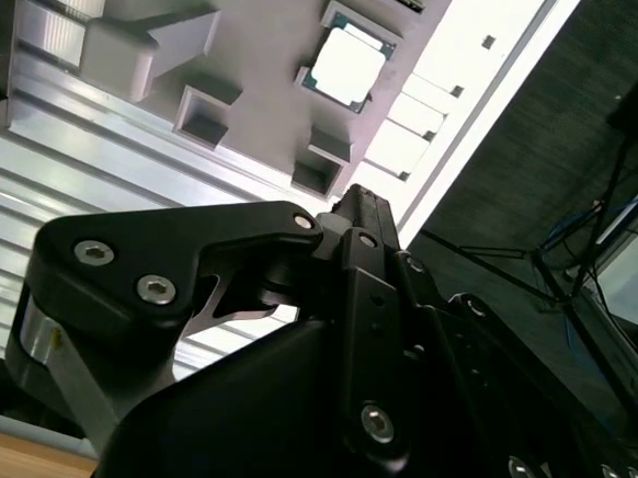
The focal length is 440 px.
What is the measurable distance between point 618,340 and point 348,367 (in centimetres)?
118.7

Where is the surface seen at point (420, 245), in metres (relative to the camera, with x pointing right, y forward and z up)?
(0.318, 1.354, -0.019)

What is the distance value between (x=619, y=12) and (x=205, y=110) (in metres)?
1.140

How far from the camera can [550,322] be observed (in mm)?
1500

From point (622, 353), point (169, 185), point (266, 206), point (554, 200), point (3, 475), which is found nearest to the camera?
point (266, 206)

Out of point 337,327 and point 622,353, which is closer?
point 337,327

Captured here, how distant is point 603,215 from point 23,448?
143.6cm

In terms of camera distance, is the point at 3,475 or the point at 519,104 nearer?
the point at 3,475

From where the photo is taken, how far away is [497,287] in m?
1.430

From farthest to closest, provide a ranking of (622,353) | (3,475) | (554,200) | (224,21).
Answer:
(554,200) > (622,353) > (3,475) > (224,21)

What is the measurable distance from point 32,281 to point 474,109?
1.088 feet

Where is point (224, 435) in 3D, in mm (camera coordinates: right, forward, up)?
(-13, 61, -28)

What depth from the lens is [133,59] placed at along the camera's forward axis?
0.193 metres

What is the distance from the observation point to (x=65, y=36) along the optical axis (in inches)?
12.91

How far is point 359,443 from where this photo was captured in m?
0.062

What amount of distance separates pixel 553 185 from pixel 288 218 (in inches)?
52.90

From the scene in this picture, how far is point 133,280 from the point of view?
0.077 meters

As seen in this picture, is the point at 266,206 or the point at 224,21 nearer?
the point at 266,206

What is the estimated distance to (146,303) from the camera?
0.242 ft

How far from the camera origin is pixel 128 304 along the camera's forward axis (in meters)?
0.072

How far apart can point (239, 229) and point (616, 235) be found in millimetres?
1358

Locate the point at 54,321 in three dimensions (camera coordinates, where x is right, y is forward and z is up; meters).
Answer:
(-0.046, 0.077, -0.015)

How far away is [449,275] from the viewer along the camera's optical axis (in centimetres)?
141.3
